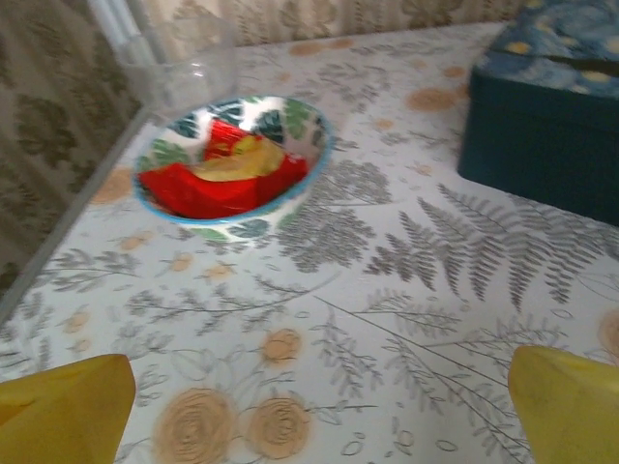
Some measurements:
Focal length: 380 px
am i left of the leaf-print bowl at column 284, row 120 Answer: no
am i left of the box at column 540, row 142 Answer: yes
What's the range from the camera to the leaf-print bowl at column 284, row 120? Answer: ~10.4 inches
fingertips to the box at column 540, row 142, forward component along the approach axis only? Answer: ~5.6 inches
Find the gripper-frame vertical offset from the pointing axis to the leaf-print bowl at column 284, row 120. Answer: 1.1 inches up
